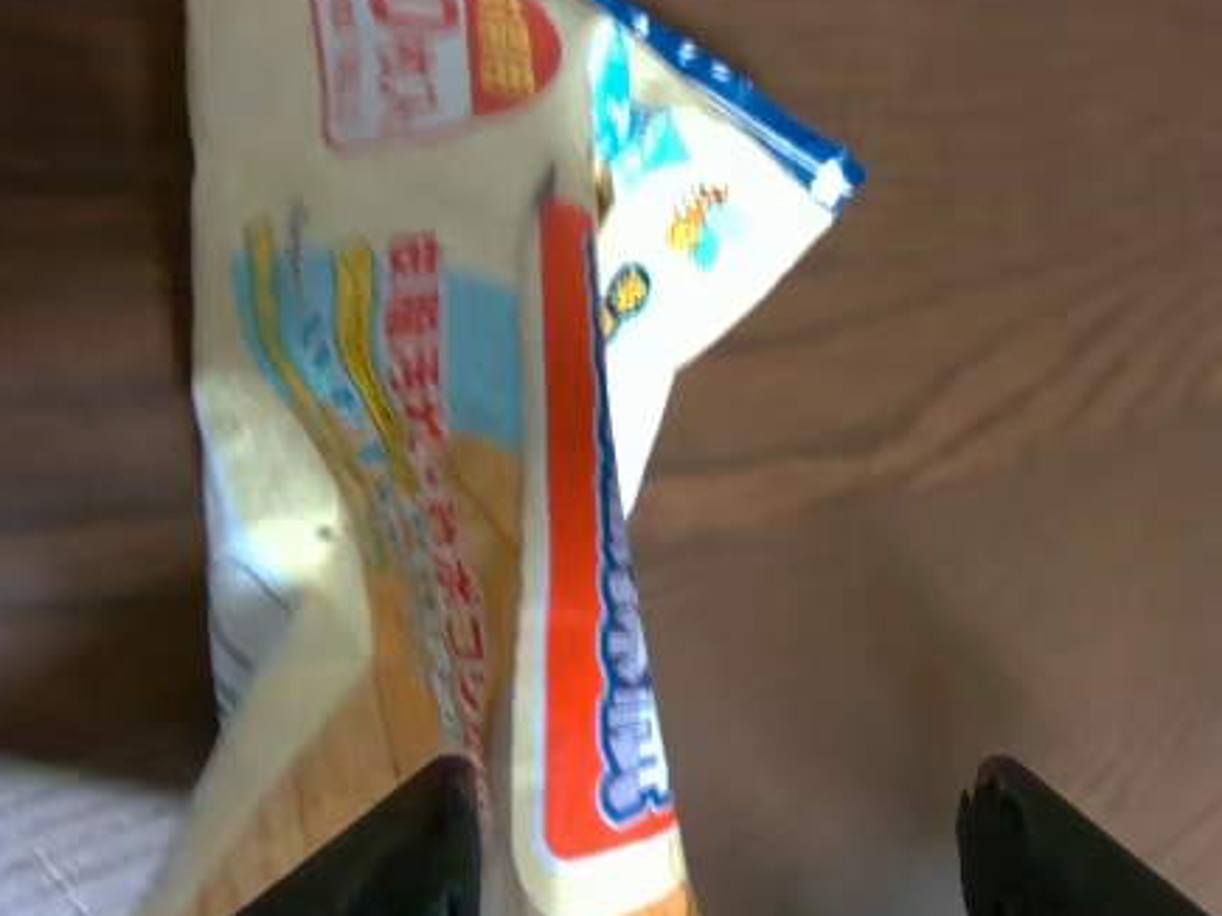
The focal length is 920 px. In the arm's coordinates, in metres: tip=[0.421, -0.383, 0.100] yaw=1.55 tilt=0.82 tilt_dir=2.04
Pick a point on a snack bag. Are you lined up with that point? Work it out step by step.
Snack bag: pixel (512, 195)
Going straight down, the gripper lands at: (609, 764)
Offset right in the image ≈ 0.004 m
Offset up in the image ≈ 0.069 m
Image right, in the arm's axes = (cos(yaw), sin(yaw)) = (cos(1.55), sin(1.55)) = (0.021, 1.000)
Image up, in the arm's axes = (-sin(yaw), cos(yaw)) = (-1.000, 0.021)
Move = offset right × image right + offset up × image up = 0.004 × (0.021, 1.000) + 0.069 × (-1.000, 0.021) = (-0.069, 0.005) m
Goal = tip + move = (0.421, -0.383) + (-0.069, 0.005) = (0.352, -0.378) m
Distance to move = √((-0.069)² + 0.005²) = 0.069 m
Lined up (within 0.02 m)? 0.069 ≥ 0.02, so no
